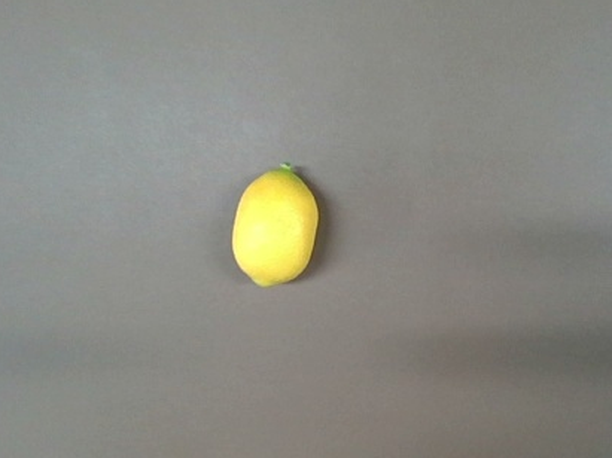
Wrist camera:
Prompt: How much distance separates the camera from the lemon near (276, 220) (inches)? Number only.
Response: 16.3

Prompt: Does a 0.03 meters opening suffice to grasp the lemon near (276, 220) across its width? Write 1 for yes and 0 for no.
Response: 0

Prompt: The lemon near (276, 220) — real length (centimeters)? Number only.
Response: 9.7

